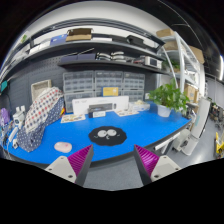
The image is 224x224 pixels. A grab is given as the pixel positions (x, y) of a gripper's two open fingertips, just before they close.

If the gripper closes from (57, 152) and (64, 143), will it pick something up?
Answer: Yes

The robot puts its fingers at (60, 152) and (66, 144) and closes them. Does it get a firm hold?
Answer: Yes

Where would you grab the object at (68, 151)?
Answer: [[65, 155], [72, 144]]

